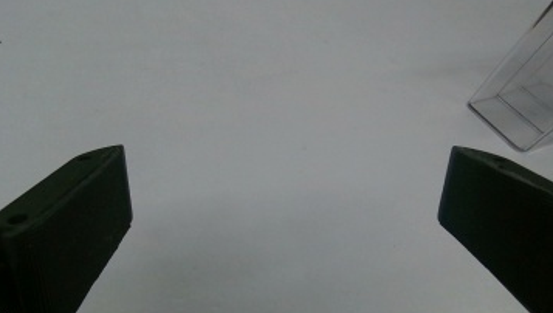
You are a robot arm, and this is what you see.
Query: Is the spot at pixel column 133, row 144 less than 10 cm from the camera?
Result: no
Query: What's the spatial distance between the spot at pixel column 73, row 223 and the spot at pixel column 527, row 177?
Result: That's roughly 99 mm.
